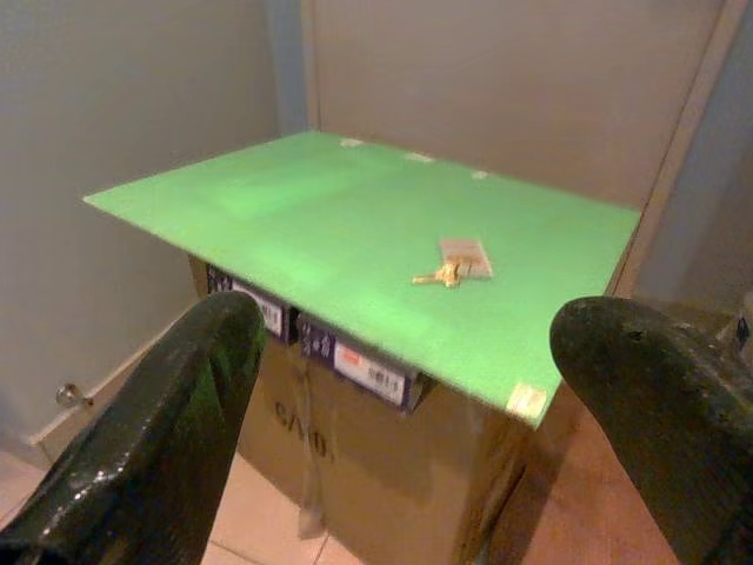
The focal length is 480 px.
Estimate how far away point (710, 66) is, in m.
0.925
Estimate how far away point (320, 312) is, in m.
0.438
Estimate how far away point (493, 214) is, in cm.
63.1
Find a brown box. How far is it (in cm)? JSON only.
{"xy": [412, 489], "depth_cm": 53.9}
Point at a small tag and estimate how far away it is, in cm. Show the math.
Location: (526, 400)
Edge pixels: (510, 395), (542, 407)
Size in pixels = sqrt((542 - 510)^2 + (407 - 395)^2) = 34 px
Physical size: about 2.4 cm
Depth = focal length * physical size / size in pixels = 480 * 2.4 / 34 = 33.9 cm
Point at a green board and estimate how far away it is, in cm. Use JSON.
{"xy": [327, 223], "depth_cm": 58.4}
